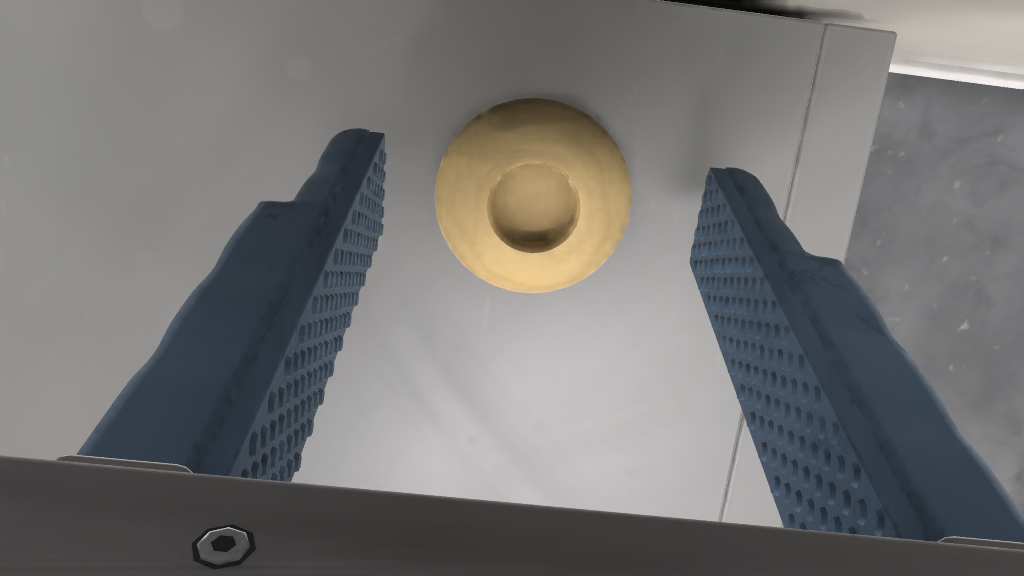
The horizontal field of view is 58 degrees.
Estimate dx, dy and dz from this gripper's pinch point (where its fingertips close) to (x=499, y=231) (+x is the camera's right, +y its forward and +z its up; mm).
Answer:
(-10, 16, -6)

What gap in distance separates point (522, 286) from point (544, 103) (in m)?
0.05

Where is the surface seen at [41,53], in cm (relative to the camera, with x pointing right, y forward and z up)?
(-11.6, 22.6, 5.8)

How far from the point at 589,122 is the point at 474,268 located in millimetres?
46

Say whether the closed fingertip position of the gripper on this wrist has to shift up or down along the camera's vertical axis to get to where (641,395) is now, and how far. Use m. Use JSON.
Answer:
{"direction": "down", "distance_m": 0.049}

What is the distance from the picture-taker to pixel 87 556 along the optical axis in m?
0.07

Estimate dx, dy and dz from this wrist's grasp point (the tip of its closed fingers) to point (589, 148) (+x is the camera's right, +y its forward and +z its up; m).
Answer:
(0.012, 0.012, 0.013)

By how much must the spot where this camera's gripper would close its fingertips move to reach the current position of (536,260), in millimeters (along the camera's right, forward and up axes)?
(-1, 16, -13)

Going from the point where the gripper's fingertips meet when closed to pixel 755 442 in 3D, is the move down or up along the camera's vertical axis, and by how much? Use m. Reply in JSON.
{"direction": "down", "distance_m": 0.045}

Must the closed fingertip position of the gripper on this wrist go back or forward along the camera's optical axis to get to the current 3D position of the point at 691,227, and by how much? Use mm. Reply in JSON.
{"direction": "forward", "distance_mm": 30}

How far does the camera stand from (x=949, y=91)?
3.311 ft

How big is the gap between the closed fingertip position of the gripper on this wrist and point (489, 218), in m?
0.02

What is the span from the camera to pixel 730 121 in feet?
0.75

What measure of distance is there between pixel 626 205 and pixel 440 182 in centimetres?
4.6

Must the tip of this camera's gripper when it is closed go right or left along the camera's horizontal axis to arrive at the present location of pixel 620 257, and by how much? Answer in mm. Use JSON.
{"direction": "right", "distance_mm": 21}

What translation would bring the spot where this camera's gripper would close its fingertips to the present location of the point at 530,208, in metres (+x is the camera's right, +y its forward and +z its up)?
(-0.002, 0.020, 0.000)

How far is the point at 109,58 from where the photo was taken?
8.91 inches

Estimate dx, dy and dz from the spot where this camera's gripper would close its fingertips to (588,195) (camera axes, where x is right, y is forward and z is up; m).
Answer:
(0.011, 0.012, 0.002)

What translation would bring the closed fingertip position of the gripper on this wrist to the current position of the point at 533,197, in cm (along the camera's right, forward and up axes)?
(-0.1, 1.9, 0.2)

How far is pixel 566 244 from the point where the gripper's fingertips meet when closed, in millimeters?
19
